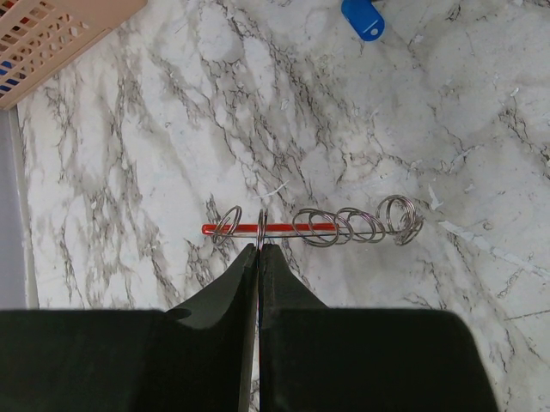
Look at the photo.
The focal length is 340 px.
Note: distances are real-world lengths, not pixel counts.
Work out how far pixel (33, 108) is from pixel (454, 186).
The straight-line distance between pixel (33, 108) and pixel (454, 186) is 57.4 cm.
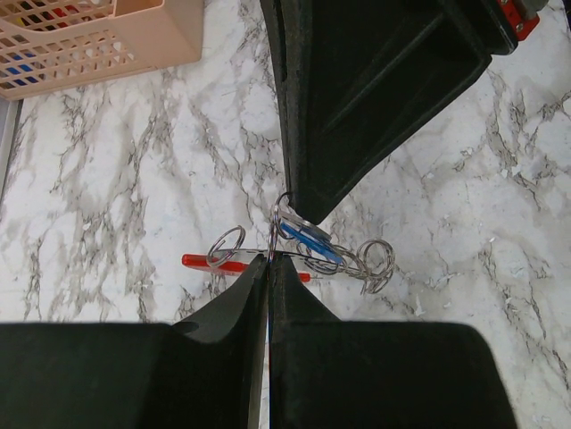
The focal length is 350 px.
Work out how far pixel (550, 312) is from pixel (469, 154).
The straight-line distance between pixel (550, 312) and pixel (469, 154) is 15.9 cm.
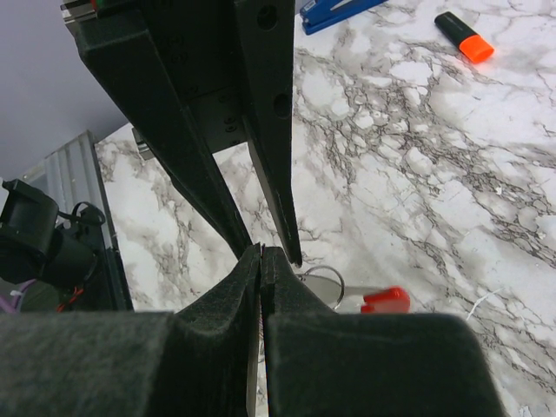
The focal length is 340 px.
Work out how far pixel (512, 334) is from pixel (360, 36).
The straight-line distance between pixel (512, 334) and pixel (360, 36) is 43.9 cm.
